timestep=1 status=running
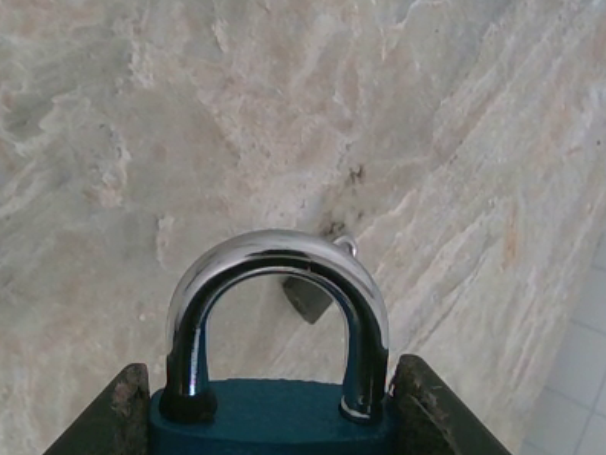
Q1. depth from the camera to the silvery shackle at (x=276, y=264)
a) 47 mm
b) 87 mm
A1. b) 87 mm

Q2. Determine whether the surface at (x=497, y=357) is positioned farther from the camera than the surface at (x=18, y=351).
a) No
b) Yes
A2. b) Yes

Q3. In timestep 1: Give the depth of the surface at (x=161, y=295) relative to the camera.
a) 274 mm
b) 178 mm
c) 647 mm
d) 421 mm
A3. a) 274 mm

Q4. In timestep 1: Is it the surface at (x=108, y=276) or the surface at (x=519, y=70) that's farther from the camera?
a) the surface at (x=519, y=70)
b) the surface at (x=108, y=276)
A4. a) the surface at (x=519, y=70)

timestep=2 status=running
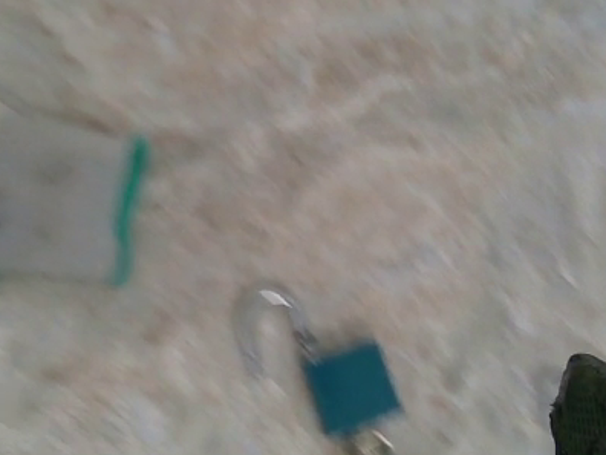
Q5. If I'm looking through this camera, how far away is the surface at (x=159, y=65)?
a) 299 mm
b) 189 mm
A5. a) 299 mm

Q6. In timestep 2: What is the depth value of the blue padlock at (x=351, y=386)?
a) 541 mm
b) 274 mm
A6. b) 274 mm

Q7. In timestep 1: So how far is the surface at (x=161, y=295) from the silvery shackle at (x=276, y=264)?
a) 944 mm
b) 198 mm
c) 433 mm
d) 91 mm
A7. b) 198 mm

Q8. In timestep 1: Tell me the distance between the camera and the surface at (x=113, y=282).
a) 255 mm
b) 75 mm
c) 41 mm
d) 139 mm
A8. a) 255 mm

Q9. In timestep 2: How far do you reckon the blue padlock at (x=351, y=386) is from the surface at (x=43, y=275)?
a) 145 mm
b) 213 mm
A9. a) 145 mm

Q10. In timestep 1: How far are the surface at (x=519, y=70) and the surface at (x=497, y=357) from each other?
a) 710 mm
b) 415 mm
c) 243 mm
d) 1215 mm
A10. c) 243 mm

